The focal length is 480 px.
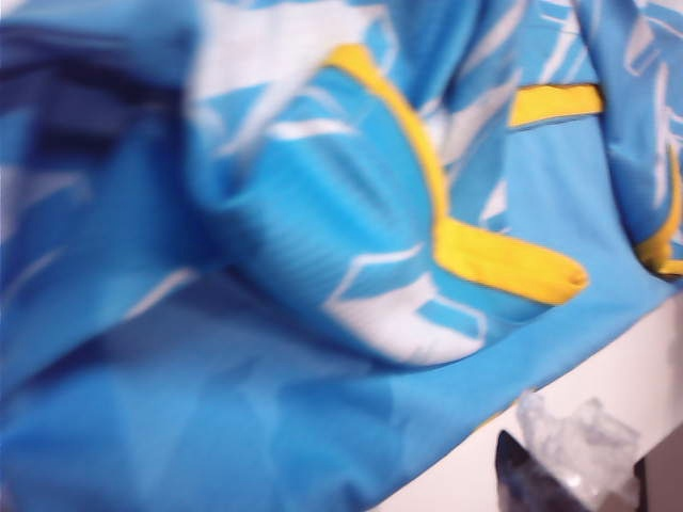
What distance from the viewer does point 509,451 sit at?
0.092m

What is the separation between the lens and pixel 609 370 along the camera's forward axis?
26.7 cm

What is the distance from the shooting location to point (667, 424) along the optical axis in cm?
32.6

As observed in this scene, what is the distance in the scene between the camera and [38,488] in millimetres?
79

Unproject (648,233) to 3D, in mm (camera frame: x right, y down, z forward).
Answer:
(180, -15, 294)

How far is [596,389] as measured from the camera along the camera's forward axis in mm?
256

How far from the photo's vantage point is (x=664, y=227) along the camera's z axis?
300 millimetres

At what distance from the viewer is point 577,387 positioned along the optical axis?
0.243 metres

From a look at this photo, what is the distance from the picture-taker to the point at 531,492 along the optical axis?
82 mm

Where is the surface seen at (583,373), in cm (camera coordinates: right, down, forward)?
(11.8, 5.9, 24.6)

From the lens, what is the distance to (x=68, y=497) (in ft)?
0.265
